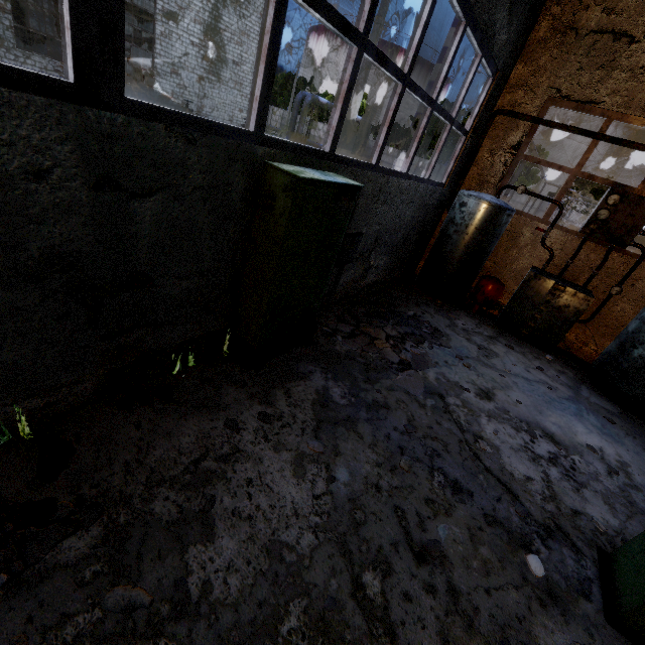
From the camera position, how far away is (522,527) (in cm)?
352

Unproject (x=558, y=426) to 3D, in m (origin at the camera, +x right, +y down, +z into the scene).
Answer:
(3.96, 1.75, 5.40)

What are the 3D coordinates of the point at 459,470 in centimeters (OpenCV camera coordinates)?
(167, 180, 394)

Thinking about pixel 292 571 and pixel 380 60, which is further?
pixel 380 60

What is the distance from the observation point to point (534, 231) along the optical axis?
829 centimetres

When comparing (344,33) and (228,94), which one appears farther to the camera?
(228,94)

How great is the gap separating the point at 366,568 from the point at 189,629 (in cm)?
138

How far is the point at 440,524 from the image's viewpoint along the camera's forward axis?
10.7 feet

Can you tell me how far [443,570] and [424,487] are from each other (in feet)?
2.61

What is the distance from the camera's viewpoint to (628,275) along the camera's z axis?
24.0ft

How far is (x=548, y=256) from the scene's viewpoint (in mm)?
8258

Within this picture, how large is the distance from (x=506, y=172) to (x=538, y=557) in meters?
8.45

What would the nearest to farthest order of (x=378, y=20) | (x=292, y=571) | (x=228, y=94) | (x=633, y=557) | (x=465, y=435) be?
(x=292, y=571)
(x=633, y=557)
(x=465, y=435)
(x=378, y=20)
(x=228, y=94)

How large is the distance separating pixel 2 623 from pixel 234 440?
183 cm

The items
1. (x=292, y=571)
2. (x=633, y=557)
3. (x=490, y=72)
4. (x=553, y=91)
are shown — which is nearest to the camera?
(x=292, y=571)

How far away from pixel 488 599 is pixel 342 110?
5208mm

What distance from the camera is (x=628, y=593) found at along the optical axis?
2.98 meters

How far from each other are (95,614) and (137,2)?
33.6 metres

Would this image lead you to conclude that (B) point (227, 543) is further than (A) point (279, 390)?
No

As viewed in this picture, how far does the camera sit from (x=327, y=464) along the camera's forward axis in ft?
11.3

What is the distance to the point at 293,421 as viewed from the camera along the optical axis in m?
3.79

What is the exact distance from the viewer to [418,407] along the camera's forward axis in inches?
186

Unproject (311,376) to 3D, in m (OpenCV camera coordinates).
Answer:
(-0.15, 0.77, 4.58)
